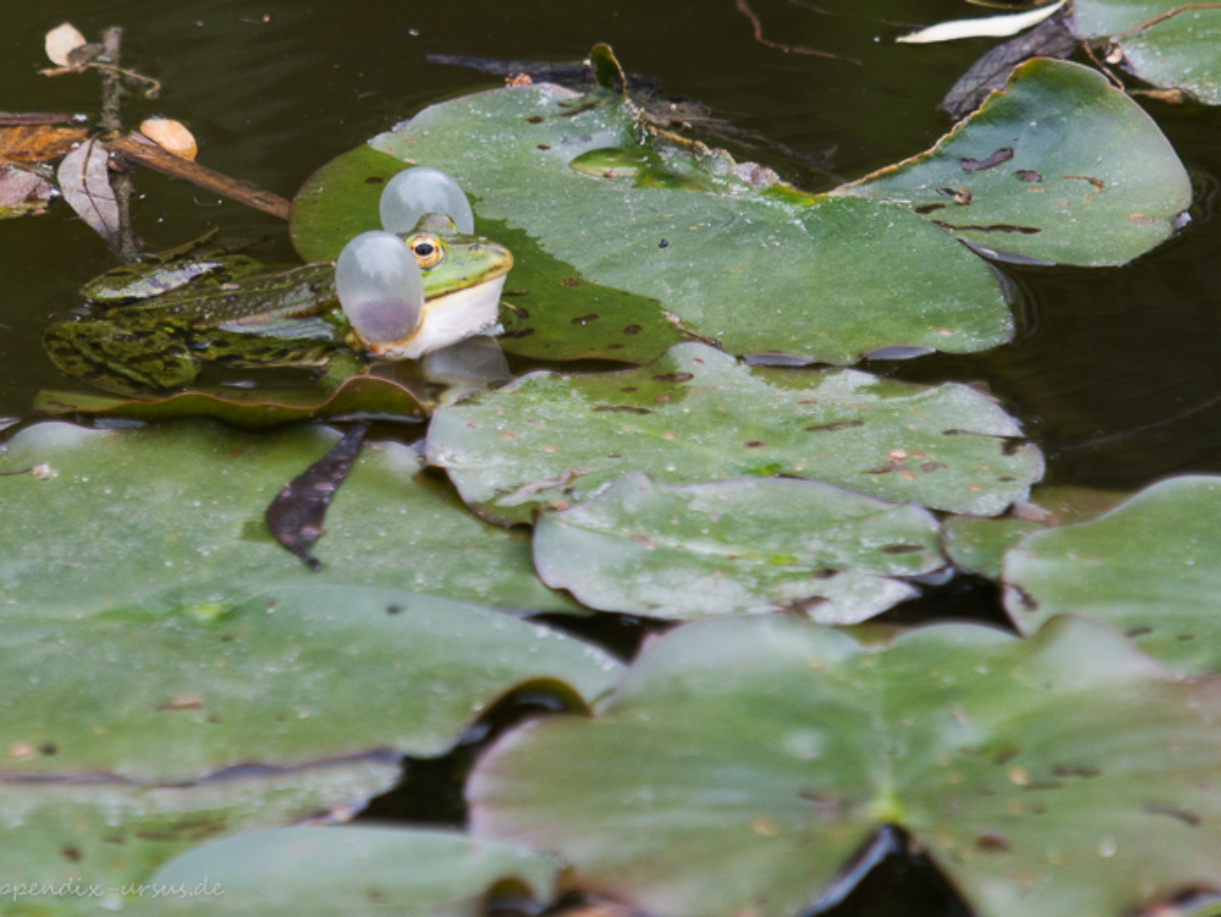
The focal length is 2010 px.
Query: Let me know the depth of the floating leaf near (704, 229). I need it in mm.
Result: 338 millimeters
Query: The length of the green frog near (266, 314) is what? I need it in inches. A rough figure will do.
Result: 3 inches
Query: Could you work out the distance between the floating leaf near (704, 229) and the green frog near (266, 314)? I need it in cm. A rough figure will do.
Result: 7 centimeters
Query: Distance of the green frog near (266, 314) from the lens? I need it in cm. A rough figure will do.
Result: 33 centimeters
